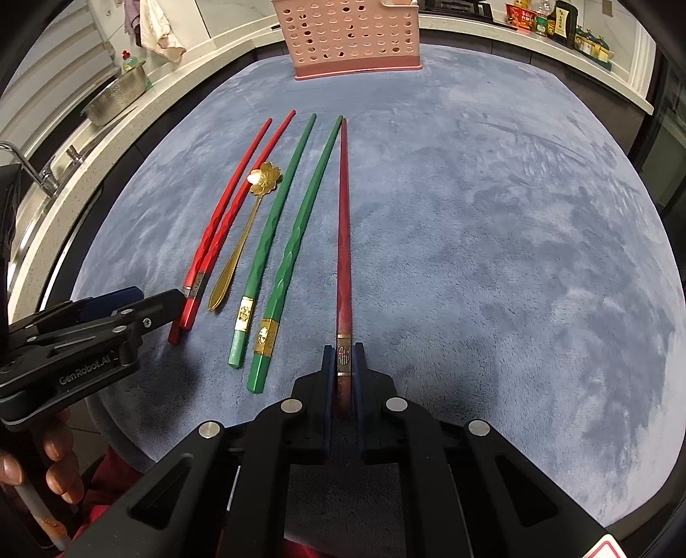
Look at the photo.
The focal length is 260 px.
| estimated depth of point (190,256) | 177 mm. |
| point (289,290)-point (440,393) closer to camera | Point (440,393). |
| range to point (198,208) | 199 mm. |
| point (198,208) / point (289,290) distance | 129 mm. |
| additional distance point (410,176) beyond point (462,416) | 68 mm. |
| straight-line distance point (156,349) to point (190,256) | 74 mm. |
| d(point (440,393), point (410,176)) | 142 mm. |
| camera depth of point (156,349) | 148 mm. |
